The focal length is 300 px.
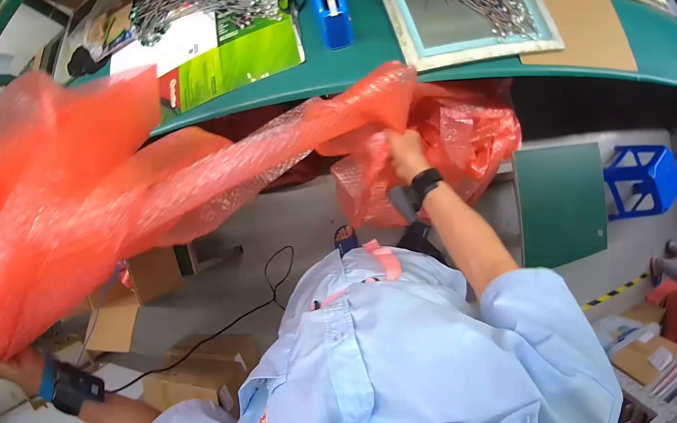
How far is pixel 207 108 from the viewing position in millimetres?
590

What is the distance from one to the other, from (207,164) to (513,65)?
63.4 centimetres

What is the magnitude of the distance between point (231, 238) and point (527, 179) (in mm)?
1207

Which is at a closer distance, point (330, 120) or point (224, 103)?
point (330, 120)

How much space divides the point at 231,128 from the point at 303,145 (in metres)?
0.54

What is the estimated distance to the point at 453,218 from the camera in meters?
0.40

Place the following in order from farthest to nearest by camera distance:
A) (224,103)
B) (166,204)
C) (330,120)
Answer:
(224,103), (330,120), (166,204)

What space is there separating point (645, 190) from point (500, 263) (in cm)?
173.6

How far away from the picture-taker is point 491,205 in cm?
131.1

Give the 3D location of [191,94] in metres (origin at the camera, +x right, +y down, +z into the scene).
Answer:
(-0.354, -0.263, 0.592)

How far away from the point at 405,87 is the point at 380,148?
0.13m

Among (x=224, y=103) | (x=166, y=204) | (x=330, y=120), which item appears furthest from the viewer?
(x=224, y=103)

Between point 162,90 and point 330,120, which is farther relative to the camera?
point 162,90

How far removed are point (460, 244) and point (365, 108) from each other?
0.26 m

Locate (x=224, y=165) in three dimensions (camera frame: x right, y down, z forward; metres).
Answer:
(-0.131, -0.050, 0.319)

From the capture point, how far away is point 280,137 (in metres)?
0.36

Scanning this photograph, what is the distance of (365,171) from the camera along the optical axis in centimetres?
58.8

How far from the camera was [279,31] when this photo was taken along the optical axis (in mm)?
561

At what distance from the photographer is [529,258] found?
2.693 feet

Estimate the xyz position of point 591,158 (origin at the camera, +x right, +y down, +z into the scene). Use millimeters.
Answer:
(879, -172, 738)

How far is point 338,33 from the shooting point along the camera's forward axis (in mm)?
504

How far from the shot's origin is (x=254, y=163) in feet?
1.15

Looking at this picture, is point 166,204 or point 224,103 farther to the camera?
point 224,103
